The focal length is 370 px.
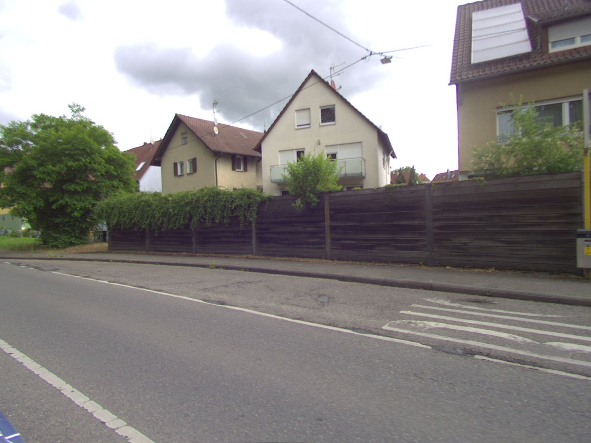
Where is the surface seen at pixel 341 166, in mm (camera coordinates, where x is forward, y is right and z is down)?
(11355, 1383, -1637)

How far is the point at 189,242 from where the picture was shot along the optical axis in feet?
48.0

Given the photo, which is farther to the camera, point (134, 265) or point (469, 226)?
point (134, 265)

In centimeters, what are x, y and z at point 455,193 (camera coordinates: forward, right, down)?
(901, 379, -64)

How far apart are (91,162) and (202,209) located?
7717 mm

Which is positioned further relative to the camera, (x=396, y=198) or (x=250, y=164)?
(x=250, y=164)

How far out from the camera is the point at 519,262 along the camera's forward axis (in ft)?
27.2

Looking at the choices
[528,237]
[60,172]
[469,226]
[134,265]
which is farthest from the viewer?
[60,172]

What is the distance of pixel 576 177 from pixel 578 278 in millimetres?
1935

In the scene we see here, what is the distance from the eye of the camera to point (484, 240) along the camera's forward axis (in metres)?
8.67

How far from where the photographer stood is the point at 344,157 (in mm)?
24639

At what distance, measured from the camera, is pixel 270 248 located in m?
12.5

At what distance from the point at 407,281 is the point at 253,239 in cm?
647

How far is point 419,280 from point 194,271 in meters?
6.40

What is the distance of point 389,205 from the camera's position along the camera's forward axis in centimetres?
1000

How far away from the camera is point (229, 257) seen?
43.4 feet

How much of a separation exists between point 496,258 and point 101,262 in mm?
13243

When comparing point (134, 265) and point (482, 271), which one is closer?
point (482, 271)

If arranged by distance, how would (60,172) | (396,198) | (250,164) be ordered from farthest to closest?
1. (250,164)
2. (60,172)
3. (396,198)

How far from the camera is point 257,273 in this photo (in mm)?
10095

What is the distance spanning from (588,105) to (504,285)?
3.37 metres

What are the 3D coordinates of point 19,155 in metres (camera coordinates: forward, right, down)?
(17.76, -13.89, -3.20)

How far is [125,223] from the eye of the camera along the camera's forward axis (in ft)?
54.3
